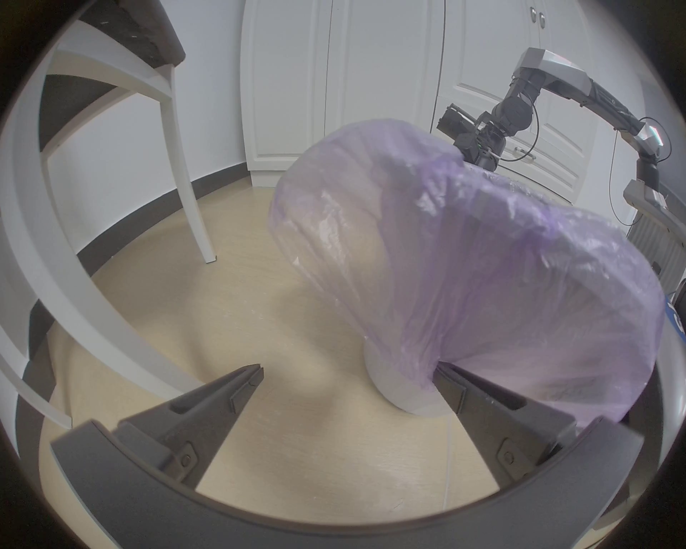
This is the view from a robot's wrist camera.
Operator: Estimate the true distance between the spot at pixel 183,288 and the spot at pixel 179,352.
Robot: Best guess: 157 mm.
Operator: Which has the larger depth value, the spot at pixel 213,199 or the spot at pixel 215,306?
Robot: The spot at pixel 213,199 lies farther out.
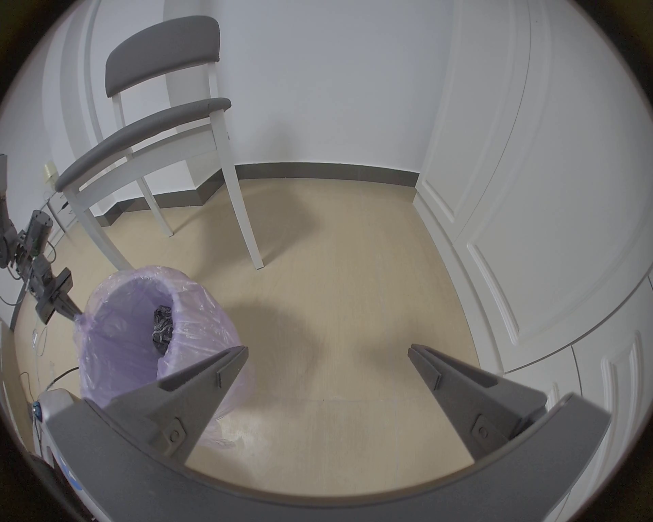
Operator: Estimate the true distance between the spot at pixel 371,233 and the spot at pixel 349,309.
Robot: Best guess: 322 mm.
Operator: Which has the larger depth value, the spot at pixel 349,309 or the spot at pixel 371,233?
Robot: The spot at pixel 371,233 lies farther out.
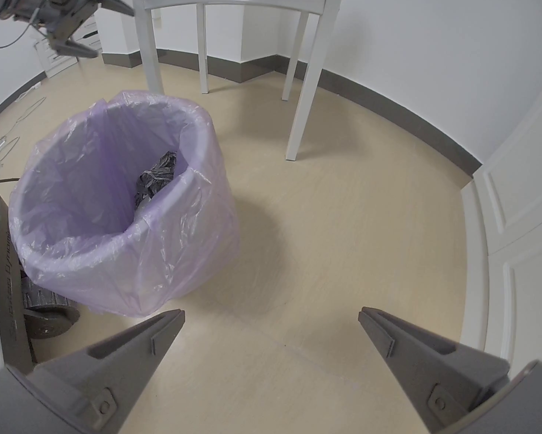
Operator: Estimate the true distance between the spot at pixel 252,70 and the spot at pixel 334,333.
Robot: Best guess: 1014 mm.
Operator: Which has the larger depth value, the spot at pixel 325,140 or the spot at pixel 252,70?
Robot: The spot at pixel 252,70 lies farther out.
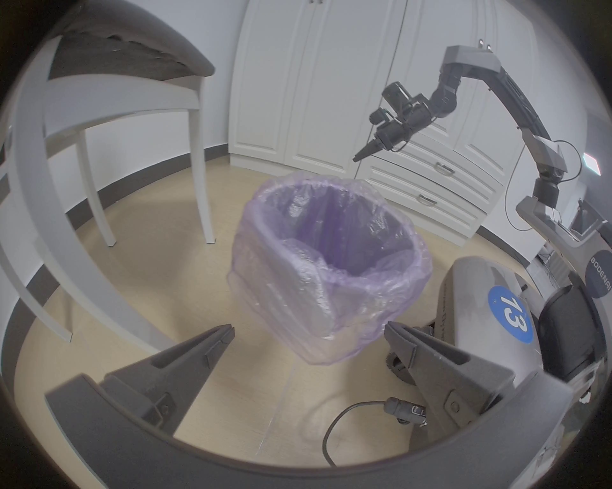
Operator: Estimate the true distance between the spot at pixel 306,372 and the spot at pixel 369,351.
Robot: Best guess: 140 mm.
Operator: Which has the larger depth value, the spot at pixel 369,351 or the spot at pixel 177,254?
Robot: The spot at pixel 177,254 lies farther out.
